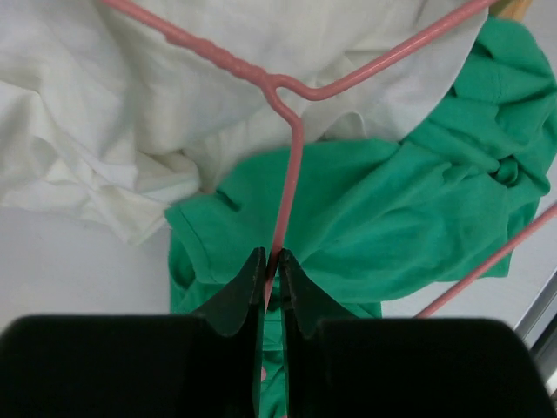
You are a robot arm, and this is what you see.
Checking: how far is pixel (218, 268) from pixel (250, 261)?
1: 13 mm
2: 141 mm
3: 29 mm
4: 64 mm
4
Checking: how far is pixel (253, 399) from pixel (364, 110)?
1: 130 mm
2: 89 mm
1
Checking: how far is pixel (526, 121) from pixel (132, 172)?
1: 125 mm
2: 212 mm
2
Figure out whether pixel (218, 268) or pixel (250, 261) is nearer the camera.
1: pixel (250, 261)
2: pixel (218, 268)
1
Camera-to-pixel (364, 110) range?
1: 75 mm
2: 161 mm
2
